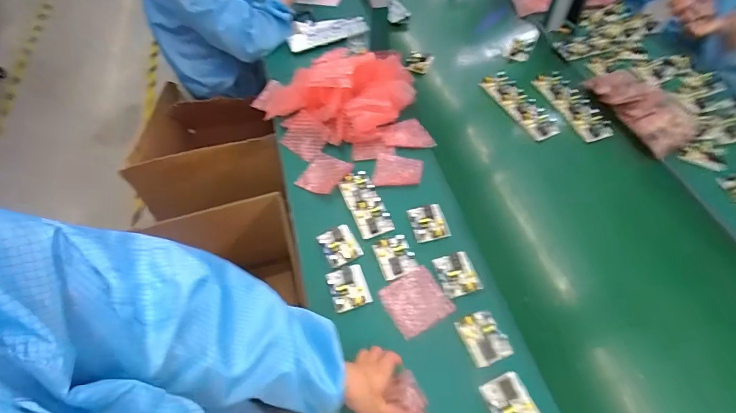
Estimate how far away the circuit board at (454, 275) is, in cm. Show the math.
Edge pixels: (450, 254), (465, 295)
Physical span: about 8.2 cm
Apparent span = sqrt((465 - 450)^2 + (295 - 254)^2) = 44 px
Focal length: about 370 px
Depth = focal length * physical span / apparent span = 370 * 8.2 / 44 = 69.0 cm
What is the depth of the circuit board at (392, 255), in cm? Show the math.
Edge pixels: (385, 237), (400, 276)
Physical span: about 8.1 cm
Apparent span = sqrt((400 - 385)^2 + (276 - 237)^2) = 42 px
Depth = focal length * physical span / apparent span = 370 * 8.1 / 42 = 71.4 cm
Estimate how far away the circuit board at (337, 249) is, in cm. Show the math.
Edge pixels: (331, 229), (348, 263)
Physical span: about 7.6 cm
Apparent span = sqrt((348 - 331)^2 + (263 - 229)^2) = 38 px
Depth = focal length * physical span / apparent span = 370 * 7.6 / 38 = 74.0 cm
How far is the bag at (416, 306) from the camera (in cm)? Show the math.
Edge pixels: (390, 317), (438, 285)
Physical span: about 10.6 cm
Apparent span = sqrt((438 - 390)^2 + (317 - 285)^2) = 58 px
Depth = focal length * physical span / apparent span = 370 * 10.6 / 58 = 67.6 cm
